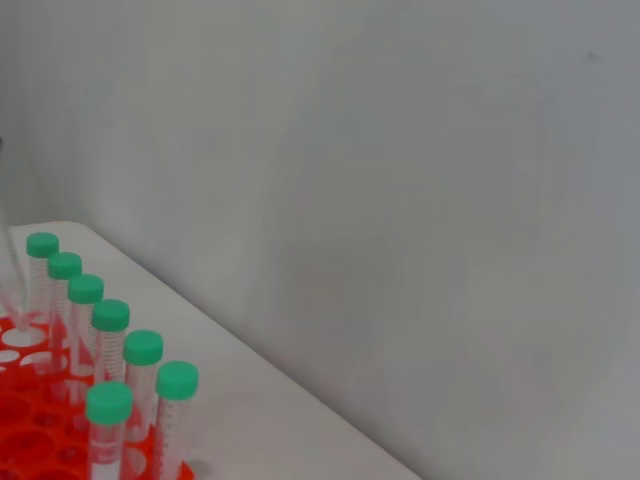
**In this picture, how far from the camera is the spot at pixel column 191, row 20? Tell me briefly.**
The distance between the lens and the spot at pixel column 191, row 20 is 20.5 inches.

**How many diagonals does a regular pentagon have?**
A regular pentagon has five diagonals.

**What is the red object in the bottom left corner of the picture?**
It is a red rack with round holes in it.

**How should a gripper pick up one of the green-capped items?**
Grip it gently just below the cap and lift it straight up so it doesn't knock its neighbours.

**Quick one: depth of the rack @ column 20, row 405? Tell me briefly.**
The depth of the rack @ column 20, row 405 is 14.0 inches.

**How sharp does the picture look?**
Somewhat soft and blurry.

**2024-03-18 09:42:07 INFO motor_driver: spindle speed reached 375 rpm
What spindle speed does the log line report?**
The log line reports a spindle speed of 375 rpm.

